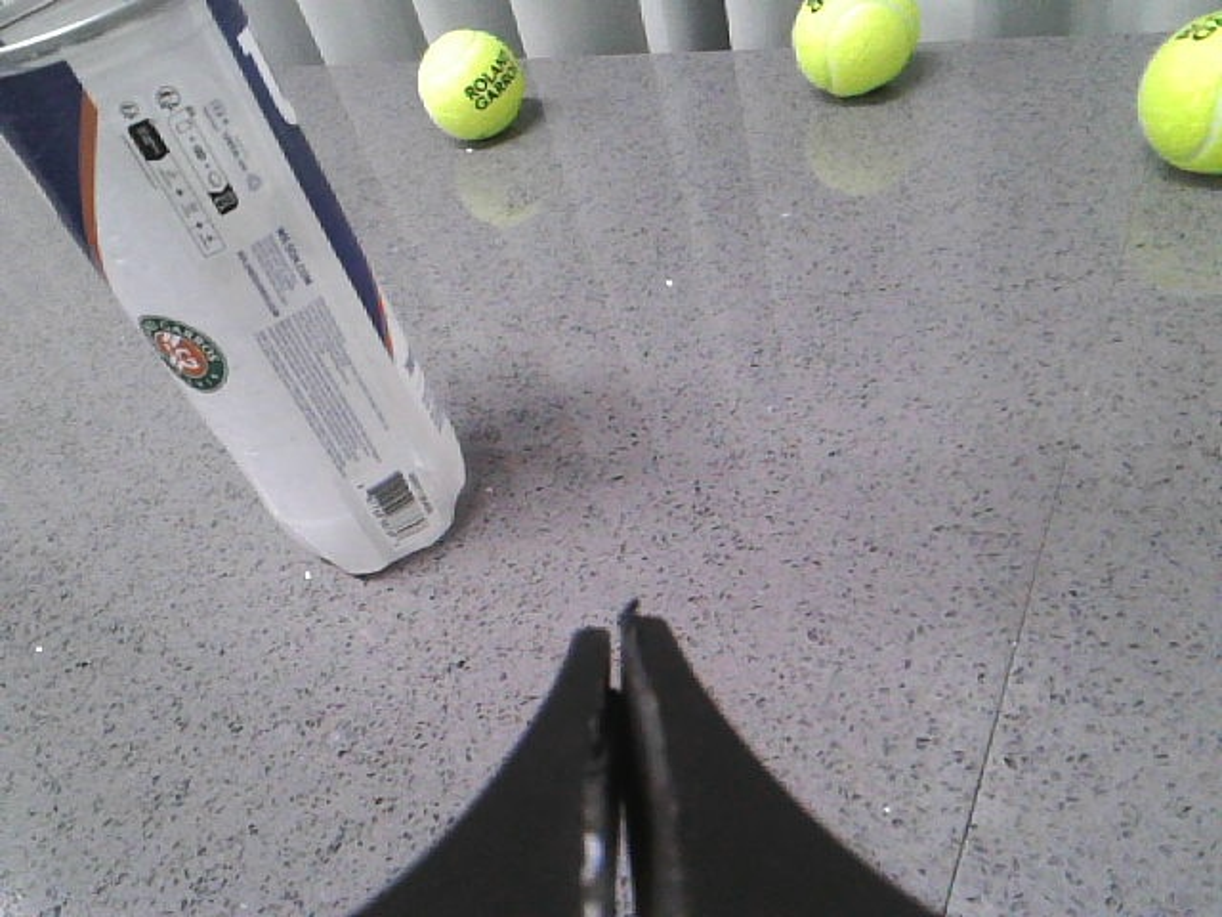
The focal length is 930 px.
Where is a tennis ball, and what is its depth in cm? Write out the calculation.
Location: (468, 81)
Opposite edges: (439, 37), (501, 129)
Size in pixels = sqrt((501 - 439)^2 + (129 - 37)^2) = 111 px
Real size: about 6.8 cm
Distance from the camera = focal length * real size / size in pixels = 930 * 6.8 / 111 = 57.0 cm
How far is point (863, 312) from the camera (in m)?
0.39
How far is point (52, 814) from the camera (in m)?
0.31
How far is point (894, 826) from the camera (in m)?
0.23
